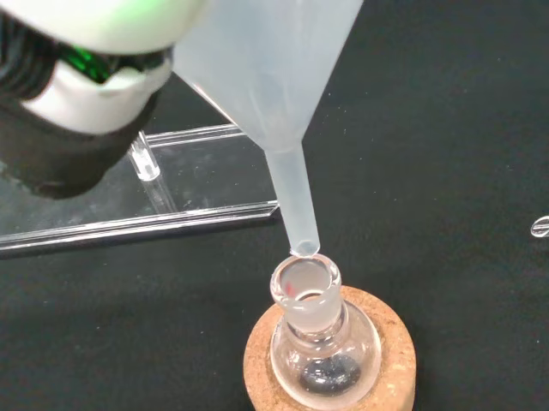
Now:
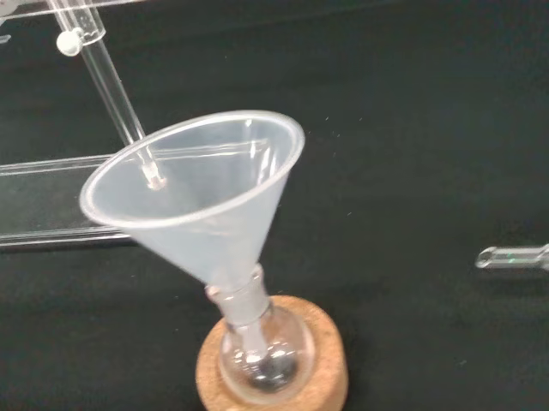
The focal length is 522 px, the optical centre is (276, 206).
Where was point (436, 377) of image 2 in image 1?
[511, 360]
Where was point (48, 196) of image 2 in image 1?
[25, 193]
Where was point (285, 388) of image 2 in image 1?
[351, 388]
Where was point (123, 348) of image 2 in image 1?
[142, 359]
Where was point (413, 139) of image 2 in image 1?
[432, 107]
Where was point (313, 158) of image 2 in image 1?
[325, 133]
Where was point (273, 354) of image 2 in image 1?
[339, 352]
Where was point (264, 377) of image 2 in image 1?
[327, 379]
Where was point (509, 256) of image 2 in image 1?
out of view
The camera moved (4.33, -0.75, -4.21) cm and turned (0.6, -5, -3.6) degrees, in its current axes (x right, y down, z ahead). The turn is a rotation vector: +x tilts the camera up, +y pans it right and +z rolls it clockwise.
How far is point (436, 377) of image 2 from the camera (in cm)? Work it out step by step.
In image 1: (511, 360)
Lens distortion: small
Without the rotation = (511, 360) rotated by (-0.6, 5, 3.6) degrees = (558, 390)
Disparity in x = 558 - 436 = 122 px
Pixels from centre = 558 - 276 = 282 px
Depth = (focal length * move right - pixels from centre * move ahead) / disparity = (522 * 4.33 - 282 * (-4.21)) / 122 = (2260.26 - (-1187.22)) / 122 = 3447.48 / 122 = 28.3 cm
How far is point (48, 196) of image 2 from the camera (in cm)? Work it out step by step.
In image 1: (25, 193)
Lens distortion: small
Without the rotation = (25, 193) rotated by (-0.6, 5, 3.6) degrees = (80, 185)
Disparity in x = 80 - 48 = 32 px
Pixels from centre = 80 - 276 = -196 px
Depth = (focal length * move right - pixels from centre * move ahead) / disparity = (522 * 4.33 - (-196) * (-4.21)) / 32 = (2260.26 - 825.16) / 32 = 1435.1 / 32 = 44.8 cm
